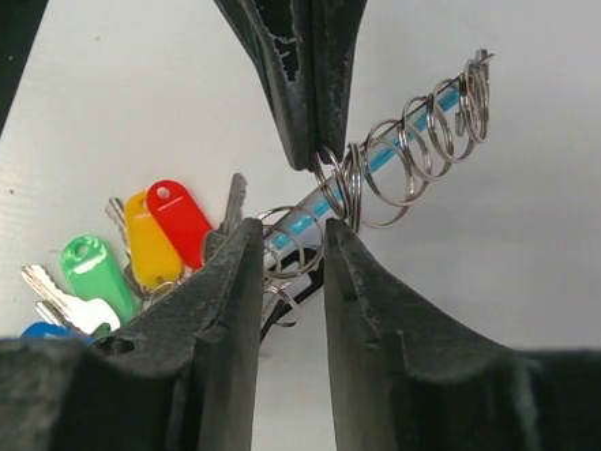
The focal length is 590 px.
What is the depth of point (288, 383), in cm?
26.8
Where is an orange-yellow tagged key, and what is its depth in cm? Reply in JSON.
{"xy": [156, 262], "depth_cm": 27.1}
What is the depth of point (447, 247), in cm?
31.1
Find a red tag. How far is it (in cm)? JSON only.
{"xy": [172, 205], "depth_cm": 28.3}
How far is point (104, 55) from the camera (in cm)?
31.5
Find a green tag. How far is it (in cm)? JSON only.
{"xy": [91, 271], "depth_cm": 26.7}
